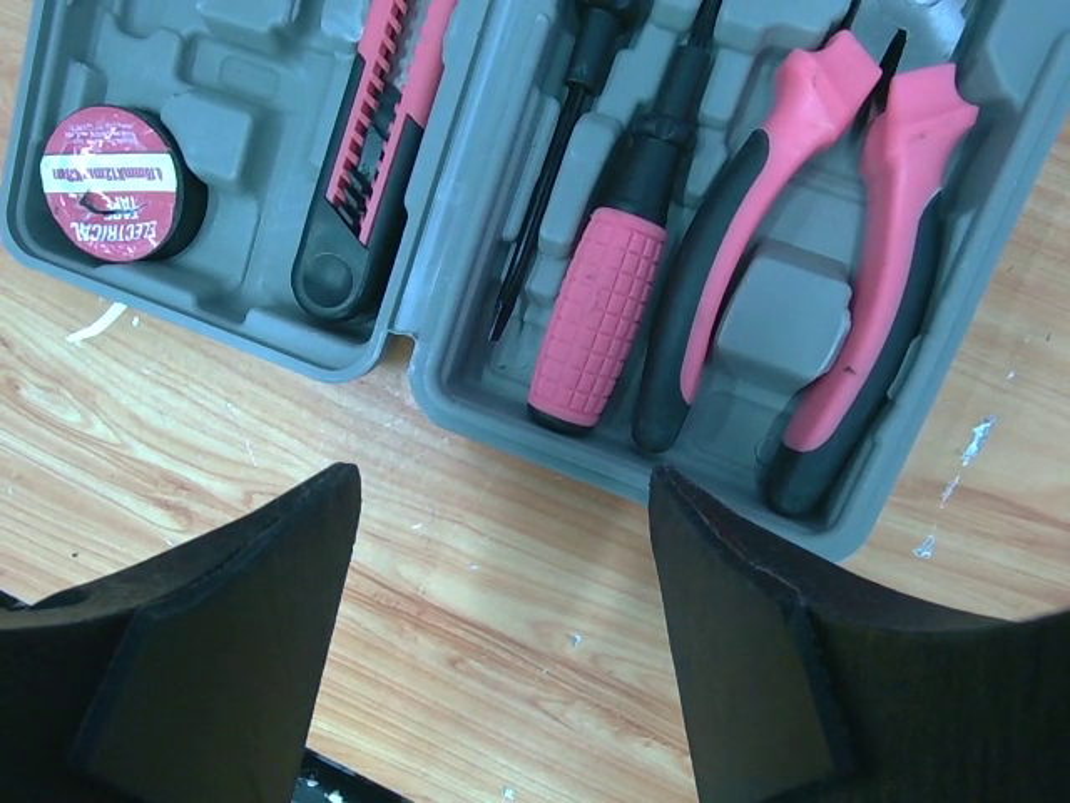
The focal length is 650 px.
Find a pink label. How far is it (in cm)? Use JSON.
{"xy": [114, 188], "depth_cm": 18.2}
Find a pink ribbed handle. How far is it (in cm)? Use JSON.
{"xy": [599, 308], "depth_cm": 15.8}
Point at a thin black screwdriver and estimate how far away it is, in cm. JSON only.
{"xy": [544, 184], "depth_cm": 16.4}
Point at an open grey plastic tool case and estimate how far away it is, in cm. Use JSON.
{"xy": [437, 360], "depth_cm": 16.8}
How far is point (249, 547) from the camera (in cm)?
9.6
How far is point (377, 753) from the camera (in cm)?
21.4
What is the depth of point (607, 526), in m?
0.19
